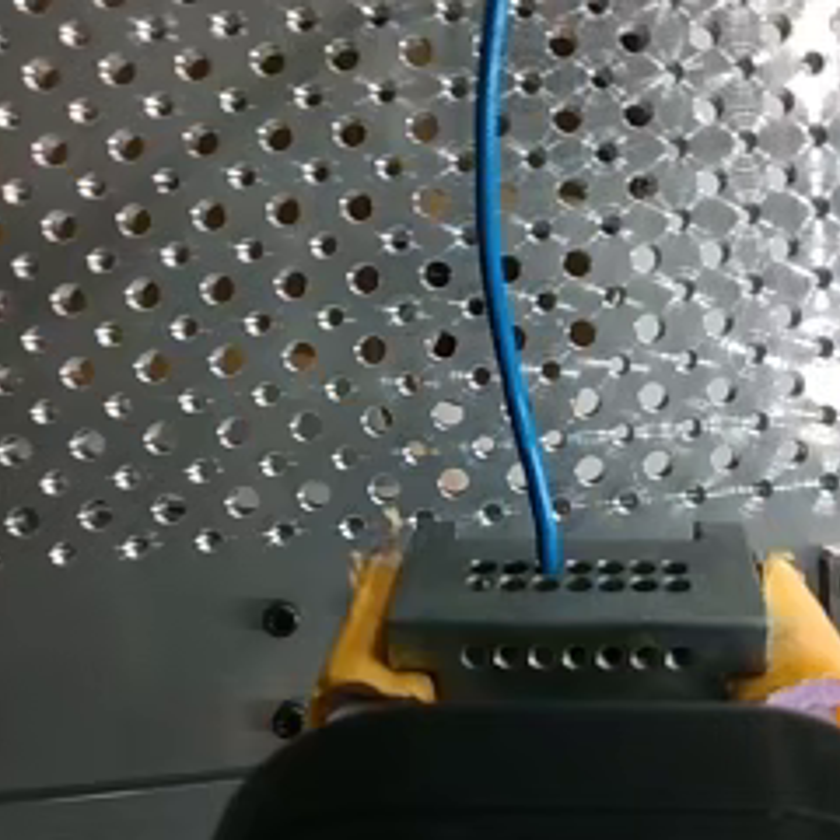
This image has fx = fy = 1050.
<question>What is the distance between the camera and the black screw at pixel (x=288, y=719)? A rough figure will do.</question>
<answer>31 cm.</answer>
